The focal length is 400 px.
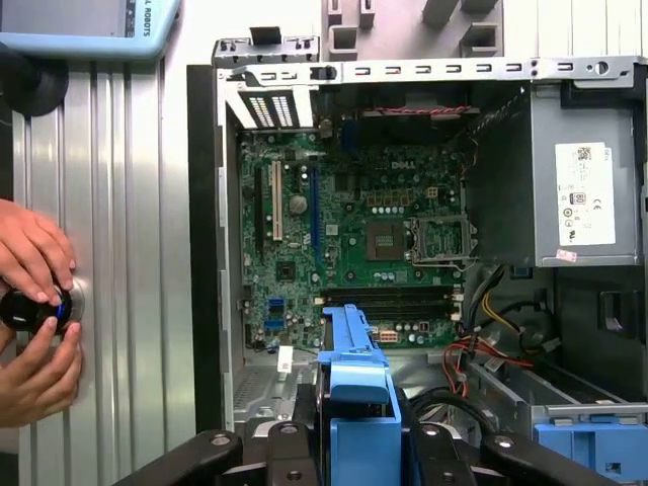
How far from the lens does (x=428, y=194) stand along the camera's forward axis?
432mm

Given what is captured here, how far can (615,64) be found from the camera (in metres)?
0.29

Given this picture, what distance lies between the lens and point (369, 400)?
120 mm

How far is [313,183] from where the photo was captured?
438 mm

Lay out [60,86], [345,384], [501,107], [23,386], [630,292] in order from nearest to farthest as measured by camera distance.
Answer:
[345,384] < [630,292] < [501,107] < [23,386] < [60,86]

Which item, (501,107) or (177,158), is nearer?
(501,107)

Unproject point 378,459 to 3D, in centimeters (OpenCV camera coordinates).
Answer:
(1.6, 6.2, 11.6)

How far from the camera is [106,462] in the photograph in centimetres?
46.4

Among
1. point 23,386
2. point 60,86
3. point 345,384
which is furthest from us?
point 60,86

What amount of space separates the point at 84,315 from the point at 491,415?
1.483ft

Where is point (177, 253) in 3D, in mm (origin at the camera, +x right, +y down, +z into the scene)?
(-170, 6, 463)

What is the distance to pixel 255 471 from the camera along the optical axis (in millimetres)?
101

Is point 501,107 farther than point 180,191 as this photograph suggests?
No

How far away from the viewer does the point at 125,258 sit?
46.4 cm

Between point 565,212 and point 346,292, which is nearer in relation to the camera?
point 565,212

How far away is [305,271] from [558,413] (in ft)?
0.87

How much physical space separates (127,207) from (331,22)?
1.026 ft

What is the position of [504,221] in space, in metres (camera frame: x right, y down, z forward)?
(0.160, -0.024, 0.353)

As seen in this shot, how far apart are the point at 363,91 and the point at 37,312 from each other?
39.8 centimetres

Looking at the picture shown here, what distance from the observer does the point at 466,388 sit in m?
0.42

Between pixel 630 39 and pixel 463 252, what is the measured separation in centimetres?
32.1

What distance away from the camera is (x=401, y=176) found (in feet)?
1.43

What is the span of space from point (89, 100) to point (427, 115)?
1.286 feet
